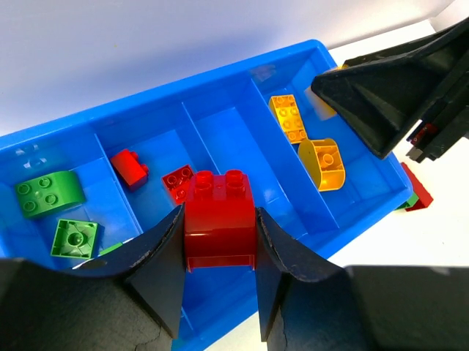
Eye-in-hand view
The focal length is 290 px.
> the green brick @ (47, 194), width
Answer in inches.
Approx. 1.3 in
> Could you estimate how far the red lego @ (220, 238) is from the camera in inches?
Approx. 4.9 in
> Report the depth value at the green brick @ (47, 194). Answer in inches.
Approx. 9.8 in
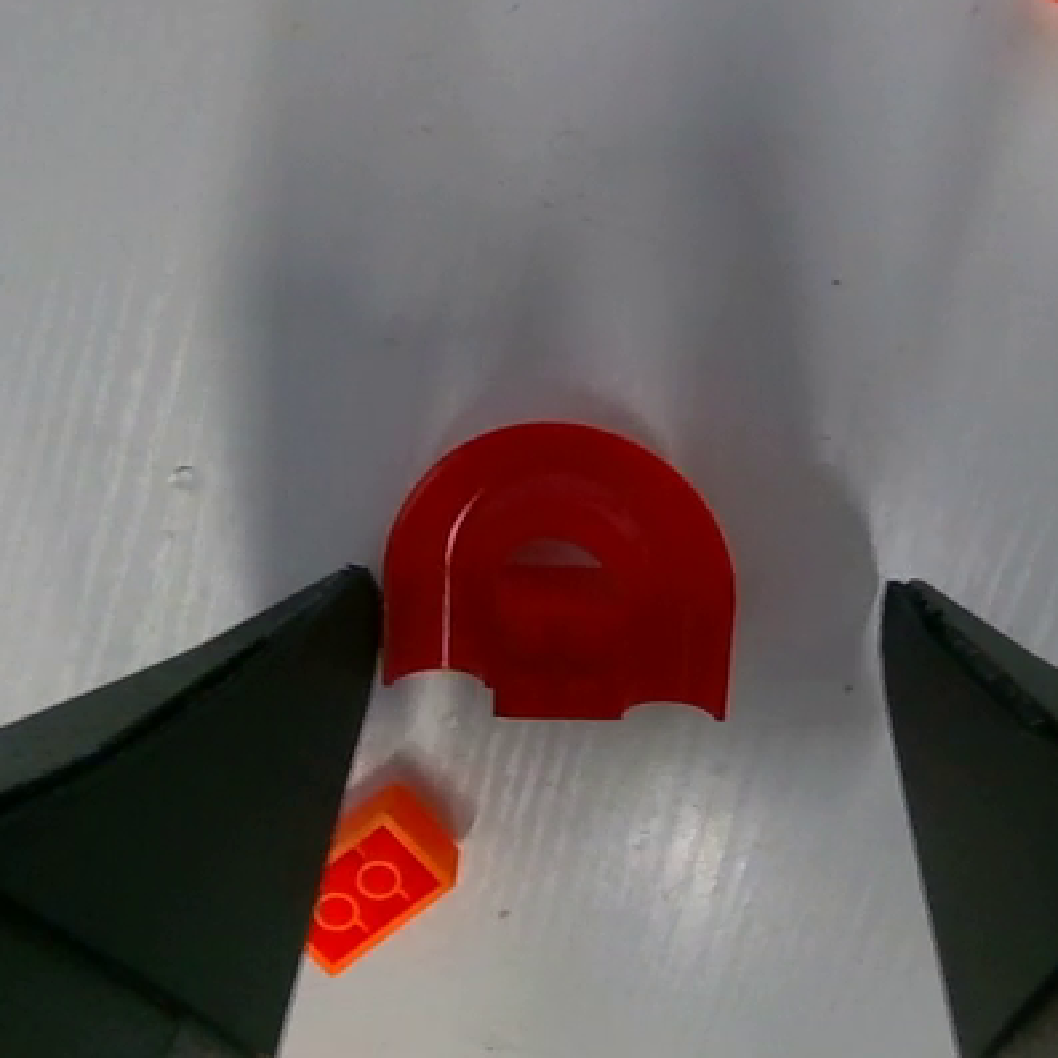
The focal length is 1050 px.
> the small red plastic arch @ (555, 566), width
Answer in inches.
Approx. 1.9 in
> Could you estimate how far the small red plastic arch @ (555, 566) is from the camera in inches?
Approx. 5.7 in
